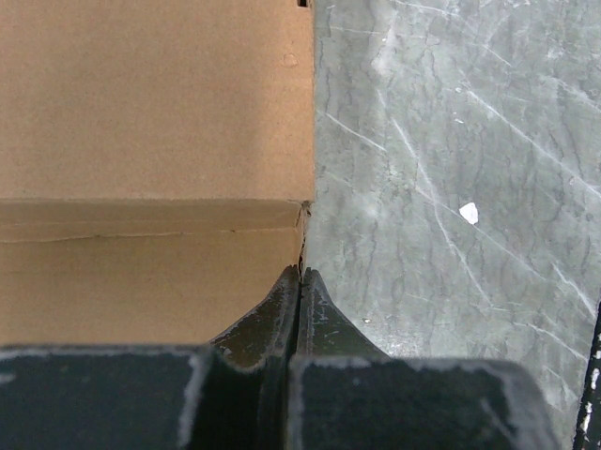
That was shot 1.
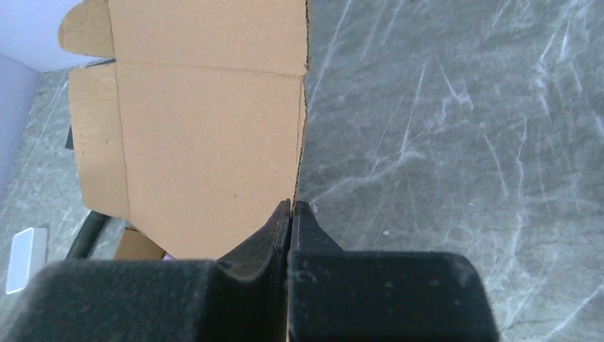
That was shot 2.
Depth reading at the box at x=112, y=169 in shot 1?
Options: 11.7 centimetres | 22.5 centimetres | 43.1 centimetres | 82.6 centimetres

11.7 centimetres

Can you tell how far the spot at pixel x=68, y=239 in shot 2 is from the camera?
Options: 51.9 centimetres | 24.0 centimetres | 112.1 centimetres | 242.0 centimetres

51.9 centimetres

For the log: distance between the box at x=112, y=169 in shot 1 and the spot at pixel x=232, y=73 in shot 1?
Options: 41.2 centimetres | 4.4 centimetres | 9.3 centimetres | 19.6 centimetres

4.4 centimetres

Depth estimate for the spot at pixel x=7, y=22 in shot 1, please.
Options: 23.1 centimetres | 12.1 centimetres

12.1 centimetres

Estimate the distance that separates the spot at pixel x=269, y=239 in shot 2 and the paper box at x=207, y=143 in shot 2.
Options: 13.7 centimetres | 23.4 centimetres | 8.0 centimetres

13.7 centimetres

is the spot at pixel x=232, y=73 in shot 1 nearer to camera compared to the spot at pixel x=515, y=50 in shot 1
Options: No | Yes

Yes

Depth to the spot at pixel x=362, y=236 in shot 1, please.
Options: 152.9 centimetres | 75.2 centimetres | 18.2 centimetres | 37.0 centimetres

18.2 centimetres

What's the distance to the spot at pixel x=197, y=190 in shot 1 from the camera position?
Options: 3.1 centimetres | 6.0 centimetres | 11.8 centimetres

11.8 centimetres

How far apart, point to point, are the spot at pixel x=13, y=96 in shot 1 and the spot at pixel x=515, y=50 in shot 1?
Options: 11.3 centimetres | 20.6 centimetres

20.6 centimetres

